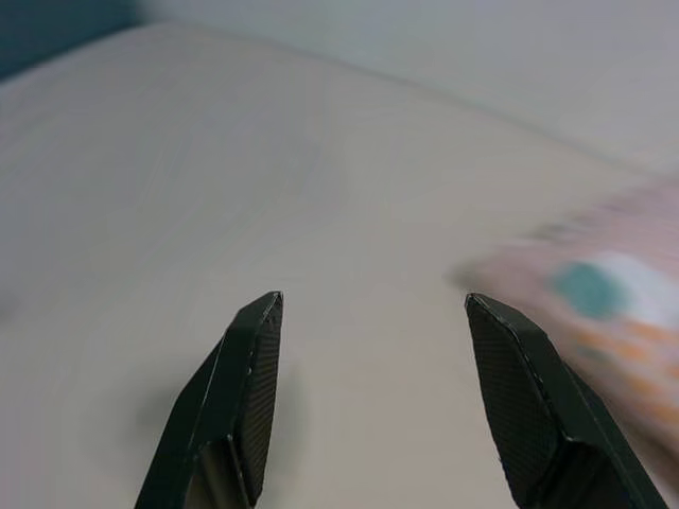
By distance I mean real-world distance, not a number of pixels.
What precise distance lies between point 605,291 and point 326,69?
0.672 meters

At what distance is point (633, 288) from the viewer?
1.092 feet

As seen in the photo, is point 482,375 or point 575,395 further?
point 482,375

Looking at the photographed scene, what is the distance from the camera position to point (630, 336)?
1.052 feet

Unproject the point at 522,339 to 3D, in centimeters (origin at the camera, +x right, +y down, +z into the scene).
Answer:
(3.5, 1.7, 8.4)

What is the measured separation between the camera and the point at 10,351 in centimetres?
36.4

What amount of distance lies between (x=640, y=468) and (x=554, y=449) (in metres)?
0.011

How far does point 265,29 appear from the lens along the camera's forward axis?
84.2cm

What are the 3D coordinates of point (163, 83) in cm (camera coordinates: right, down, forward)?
(-33.0, -31.0, 78.1)

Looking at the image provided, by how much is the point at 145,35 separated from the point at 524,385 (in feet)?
3.319

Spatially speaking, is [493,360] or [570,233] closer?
[493,360]

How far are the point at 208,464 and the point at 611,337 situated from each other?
346mm

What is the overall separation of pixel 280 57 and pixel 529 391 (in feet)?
2.892

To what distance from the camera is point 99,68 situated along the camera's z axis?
0.804 meters

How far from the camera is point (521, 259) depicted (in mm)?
387

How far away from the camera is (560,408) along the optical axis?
0.070 m

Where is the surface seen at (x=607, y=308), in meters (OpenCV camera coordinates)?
(0.206, 0.044, 0.334)

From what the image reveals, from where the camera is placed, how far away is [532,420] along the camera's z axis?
0.246ft

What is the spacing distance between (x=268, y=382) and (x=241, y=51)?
2.908 feet

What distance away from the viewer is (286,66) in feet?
2.703

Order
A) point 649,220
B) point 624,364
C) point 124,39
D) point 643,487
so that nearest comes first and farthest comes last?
1. point 643,487
2. point 624,364
3. point 649,220
4. point 124,39

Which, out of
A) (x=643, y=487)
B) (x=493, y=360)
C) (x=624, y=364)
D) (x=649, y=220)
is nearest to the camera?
(x=643, y=487)

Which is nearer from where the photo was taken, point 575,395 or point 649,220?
point 575,395
